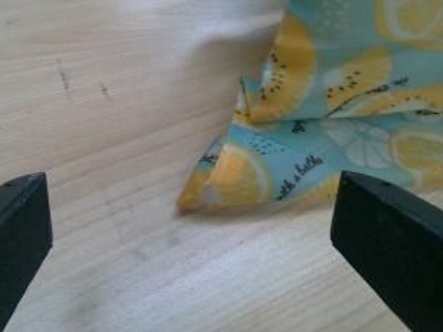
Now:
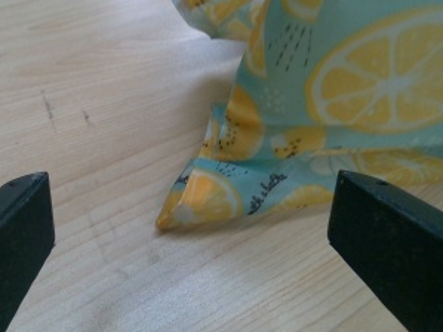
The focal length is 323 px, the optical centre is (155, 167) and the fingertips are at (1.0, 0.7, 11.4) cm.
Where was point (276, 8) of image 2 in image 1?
out of view
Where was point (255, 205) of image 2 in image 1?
[286, 190]
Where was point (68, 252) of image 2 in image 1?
[83, 229]
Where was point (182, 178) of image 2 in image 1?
[208, 157]
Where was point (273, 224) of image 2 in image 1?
[301, 213]
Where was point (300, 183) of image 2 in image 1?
[334, 169]
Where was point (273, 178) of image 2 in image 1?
[309, 161]
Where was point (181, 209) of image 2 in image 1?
[207, 189]
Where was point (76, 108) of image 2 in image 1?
[93, 80]
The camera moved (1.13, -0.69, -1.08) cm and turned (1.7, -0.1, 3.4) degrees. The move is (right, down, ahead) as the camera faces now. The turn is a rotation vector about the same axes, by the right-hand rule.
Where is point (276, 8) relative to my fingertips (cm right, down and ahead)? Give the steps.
Match in image 1: out of view, so can't triangulate
Depth ≈ 12.7 cm
Right of the camera = (x − centre x) × depth / focal length = (276 − 155) × 12.7 / 323 = 4.8 cm
Down from the camera = (y − centre y) × depth / focal length = (8 − 167) × 12.7 / 323 = -6.3 cm
From the fingertips = (right, down, depth) − fingertips = (4.8, -6.3, 12.7) − (1.0, 0.7, 11.4) = (3.8, -7.0, 1.3) cm
If I closed now, would that point be between the fingertips? no
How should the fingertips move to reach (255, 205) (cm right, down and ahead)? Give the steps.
Match in image 1: (286, 190)
Lens distortion: small
With the camera's turn undone = (286, 190) rotated by (-1.7, 0.1, -3.4) degrees = (288, 192)
Disparity in x = 288 − 255 = 33 px
Pixels from centre = 288 − 155 = 133 px
Depth = (focal length × move right − pixels from centre × move ahead) / disparity = (323 × 1.13 − 133 × (-1.08)) / 33 = (364.99 − (-143.64)) / 33 = 508.63 / 33 = 15.4 cm
Right of the camera = (x − centre x) × depth / focal length = (255 − 155) × 15.4 / 323 = 4.8 cm
Down from the camera = (y − centre y) × depth / focal length = (205 − 167) × 15.4 / 323 = 1.8 cm
From the fingertips = (right, down, depth) − fingertips = (4.8, 1.8, 15.4) − (1.0, 0.7, 11.4) = (3.8, 1.1, 4.0) cm
If I closed now, would that point be between the fingertips? no
